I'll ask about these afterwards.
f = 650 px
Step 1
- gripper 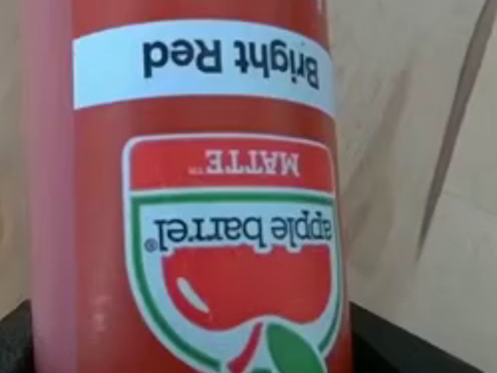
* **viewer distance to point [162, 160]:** 7 cm.
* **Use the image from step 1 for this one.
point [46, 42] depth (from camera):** 8 cm.
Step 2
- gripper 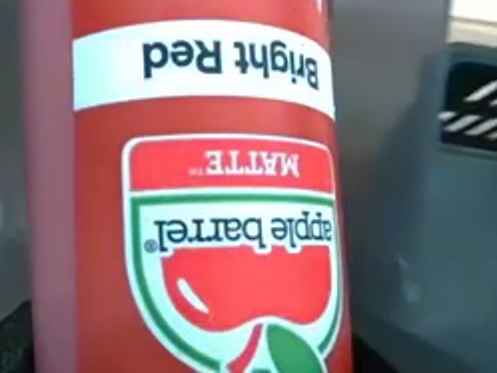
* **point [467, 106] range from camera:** 19 cm.
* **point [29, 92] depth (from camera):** 8 cm.
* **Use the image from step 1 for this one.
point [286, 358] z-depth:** 7 cm.
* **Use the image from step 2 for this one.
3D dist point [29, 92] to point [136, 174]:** 2 cm.
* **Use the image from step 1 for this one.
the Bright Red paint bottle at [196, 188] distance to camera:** 7 cm.
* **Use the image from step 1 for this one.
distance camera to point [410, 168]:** 14 cm.
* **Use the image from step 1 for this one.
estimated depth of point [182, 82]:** 7 cm.
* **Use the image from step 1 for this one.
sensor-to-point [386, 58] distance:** 14 cm.
